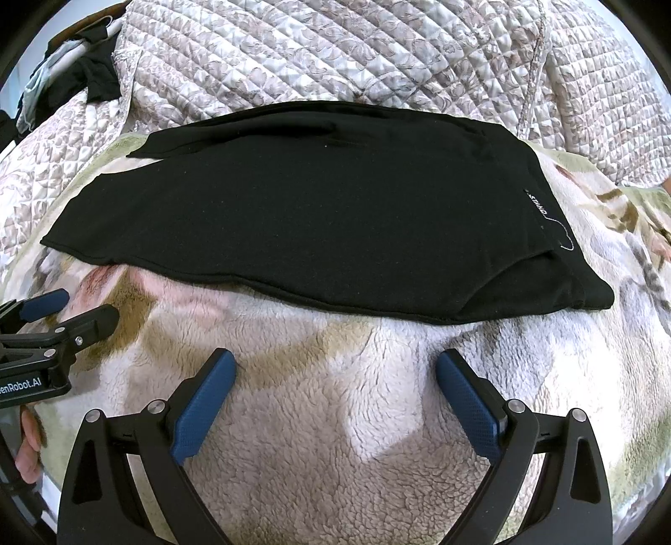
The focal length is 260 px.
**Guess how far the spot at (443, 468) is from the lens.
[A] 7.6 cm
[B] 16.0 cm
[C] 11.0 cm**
A

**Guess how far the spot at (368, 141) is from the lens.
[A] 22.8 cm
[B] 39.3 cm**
A

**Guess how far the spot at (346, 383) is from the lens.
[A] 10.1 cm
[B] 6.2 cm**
A

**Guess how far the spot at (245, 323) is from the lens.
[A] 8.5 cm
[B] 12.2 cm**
B

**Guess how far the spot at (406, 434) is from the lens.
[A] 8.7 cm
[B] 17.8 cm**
A

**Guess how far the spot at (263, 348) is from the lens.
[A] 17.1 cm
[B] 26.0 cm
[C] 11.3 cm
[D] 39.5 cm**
C

